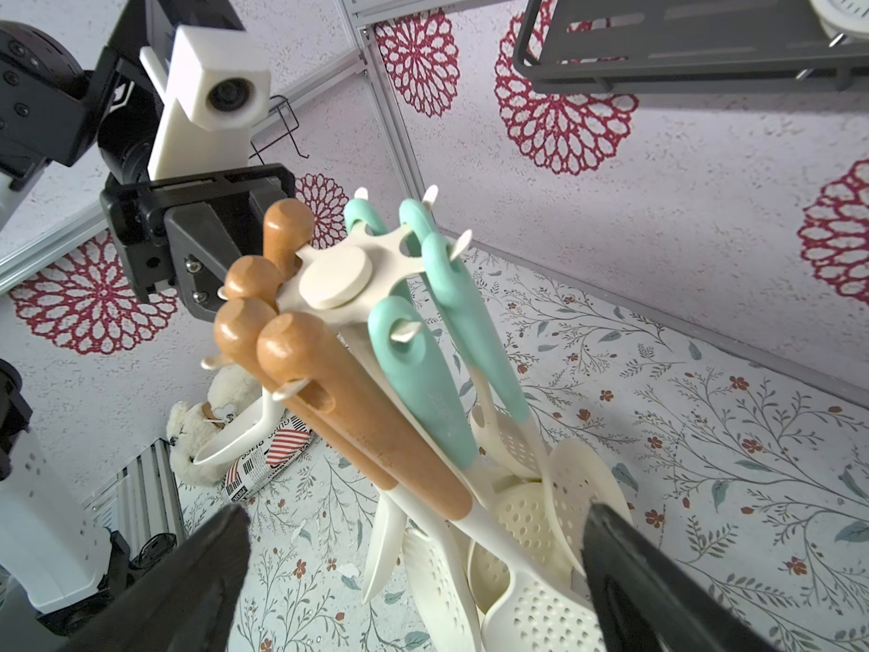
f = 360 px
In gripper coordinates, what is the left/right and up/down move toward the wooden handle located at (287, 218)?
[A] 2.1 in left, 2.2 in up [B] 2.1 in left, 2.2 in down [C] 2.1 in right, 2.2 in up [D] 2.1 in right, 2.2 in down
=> [A]
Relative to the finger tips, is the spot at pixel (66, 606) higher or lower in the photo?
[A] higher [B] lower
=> [B]
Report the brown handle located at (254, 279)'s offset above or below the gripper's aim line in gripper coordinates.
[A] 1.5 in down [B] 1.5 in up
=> [B]
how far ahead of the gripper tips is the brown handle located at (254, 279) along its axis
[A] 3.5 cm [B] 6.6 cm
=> [B]
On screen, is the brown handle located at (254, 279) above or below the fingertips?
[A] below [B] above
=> [B]
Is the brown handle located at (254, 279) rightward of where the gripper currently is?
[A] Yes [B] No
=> [B]
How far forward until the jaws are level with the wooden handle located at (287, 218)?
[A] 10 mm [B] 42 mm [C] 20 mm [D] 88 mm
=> [D]
